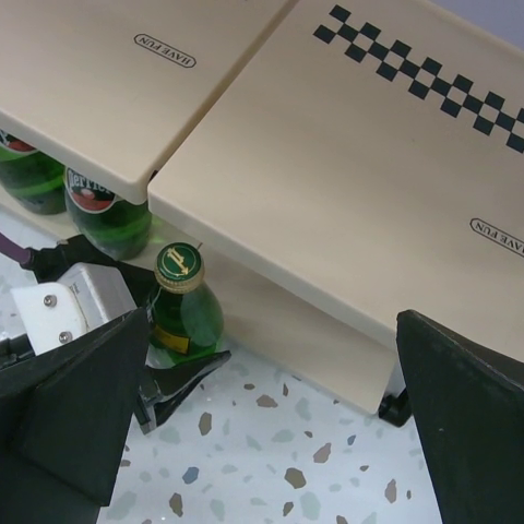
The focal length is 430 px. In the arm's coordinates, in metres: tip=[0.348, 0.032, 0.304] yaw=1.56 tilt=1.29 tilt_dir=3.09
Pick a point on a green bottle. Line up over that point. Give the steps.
Green bottle: at (185, 311)
Going straight down, the gripper lands at: (230, 407)
Error right in the picture ~ -0.039 m
Error up in the picture ~ 0.044 m
Picture right, in the arm's axes = (cos(yaw), sin(yaw)) = (cos(1.56), sin(1.56)) = (0.011, 1.000)
Picture up, in the arm's axes = (-sin(yaw), cos(yaw)) = (-1.000, 0.011)
Move = error right * picture right + error up * picture up = -0.039 * (0.011, 1.000) + 0.044 * (-1.000, 0.011) = (-0.044, -0.039) m
Target = tip + move = (0.348, 0.032) + (-0.044, -0.039) = (0.304, -0.007) m
Length of the move = sqrt((-0.044)**2 + (-0.039)**2) = 0.059 m
Lined up already (within 0.02 m)? 0.059 >= 0.02, so no
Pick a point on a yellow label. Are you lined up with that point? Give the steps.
Yellow label: at (175, 343)
Going straight down, the gripper lands at: (230, 407)
Error right in the picture ~ -0.046 m
Error up in the picture ~ 0.029 m
Picture right, in the arm's axes = (cos(yaw), sin(yaw)) = (cos(1.56), sin(1.56)) = (0.011, 1.000)
Picture up, in the arm's axes = (-sin(yaw), cos(yaw)) = (-1.000, 0.011)
Move = error right * picture right + error up * picture up = -0.046 * (0.011, 1.000) + 0.029 * (-1.000, 0.011) = (-0.030, -0.046) m
Target = tip + move = (0.348, 0.032) + (-0.030, -0.046) = (0.318, -0.014) m
Length of the move = sqrt((-0.030)**2 + (-0.046)**2) = 0.055 m
Lined up (within 0.02 m)? 0.055 >= 0.02, so no
